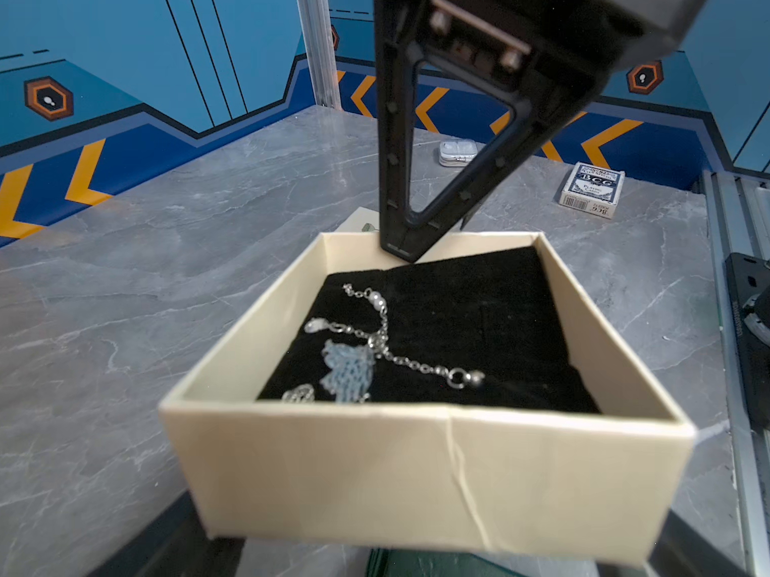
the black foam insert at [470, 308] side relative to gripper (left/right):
right
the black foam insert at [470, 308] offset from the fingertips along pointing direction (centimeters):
3.6
